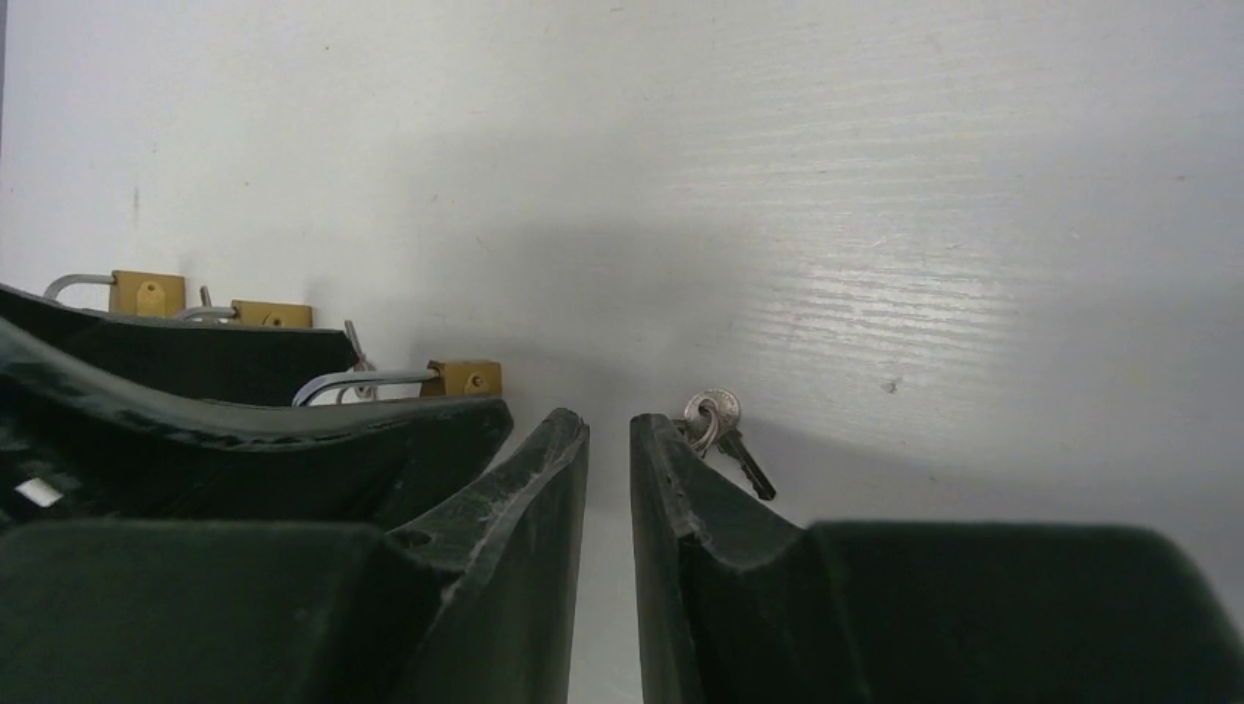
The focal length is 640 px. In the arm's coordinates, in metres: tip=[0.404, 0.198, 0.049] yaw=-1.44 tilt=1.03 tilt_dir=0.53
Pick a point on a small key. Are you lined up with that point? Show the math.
Small key: at (732, 448)
Going straight down, the gripper lands at: (683, 416)
Gap right in the image ≈ 0.015 m
Gap up in the image ≈ -0.007 m
Image right, in the arm's axes = (cos(yaw), sin(yaw)) = (cos(-1.44), sin(-1.44)) = (0.130, -0.991)
Image up, in the arm's axes = (-sin(yaw), cos(yaw)) = (0.991, 0.130)
Move = gap right × image right + gap up × image up = 0.015 × (0.130, -0.991) + (-0.007) × (0.991, 0.130) = (-0.005, -0.016) m
Target = tip + move = (0.404, 0.198) + (-0.005, -0.016) = (0.399, 0.182) m
Length of the move = √((-0.005)² + (-0.016)²) = 0.017 m
Lined up (within 0.02 m)? 0.017 < 0.02, so yes
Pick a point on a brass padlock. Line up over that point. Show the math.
Brass padlock: at (464, 377)
Going straight down, the gripper lands at: (683, 416)
Gap right in the image ≈ -0.071 m
Gap up in the image ≈ 0.010 m
Image right, in the arm's axes = (cos(yaw), sin(yaw)) = (cos(-1.44), sin(-1.44)) = (0.130, -0.991)
Image up, in the arm's axes = (-sin(yaw), cos(yaw)) = (0.991, 0.130)
Move = gap right × image right + gap up × image up = -0.071 × (0.130, -0.991) + 0.010 × (0.991, 0.130) = (0.001, 0.072) m
Target = tip + move = (0.404, 0.198) + (0.001, 0.072) = (0.405, 0.270) m
Length of the move = √(0.001² + 0.072²) = 0.072 m
Lined up already (within 0.02 m)? 0.072 ≥ 0.02, so no
